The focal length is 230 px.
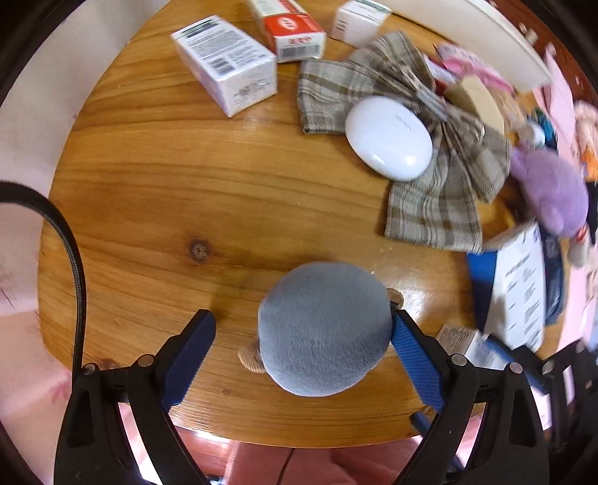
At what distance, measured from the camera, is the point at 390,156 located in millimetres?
112

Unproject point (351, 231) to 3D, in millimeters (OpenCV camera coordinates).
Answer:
(29, -10, 124)

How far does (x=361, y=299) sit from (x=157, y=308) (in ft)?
0.36

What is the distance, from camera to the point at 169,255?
11.5cm

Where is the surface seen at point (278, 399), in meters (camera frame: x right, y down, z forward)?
(-0.012, 0.090, 0.117)

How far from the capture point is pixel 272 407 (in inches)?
4.54

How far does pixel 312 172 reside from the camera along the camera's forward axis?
0.12 m

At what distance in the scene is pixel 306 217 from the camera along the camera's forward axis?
12.2cm

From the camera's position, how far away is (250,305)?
0.12 meters

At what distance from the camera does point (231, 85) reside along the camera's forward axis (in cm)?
9.6

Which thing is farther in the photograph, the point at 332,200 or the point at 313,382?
the point at 332,200

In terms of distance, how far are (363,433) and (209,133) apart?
0.23 m

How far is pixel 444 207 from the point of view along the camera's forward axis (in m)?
0.13

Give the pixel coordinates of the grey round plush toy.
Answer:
[323, 328]

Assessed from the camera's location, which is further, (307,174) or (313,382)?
(307,174)

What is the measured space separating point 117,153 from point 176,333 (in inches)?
5.14

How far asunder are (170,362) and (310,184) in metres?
0.11
